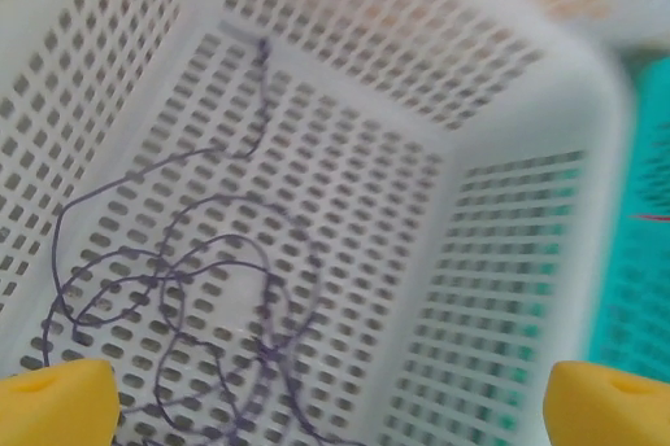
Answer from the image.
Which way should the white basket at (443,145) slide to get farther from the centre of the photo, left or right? right
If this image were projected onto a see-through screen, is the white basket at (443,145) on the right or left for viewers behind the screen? left
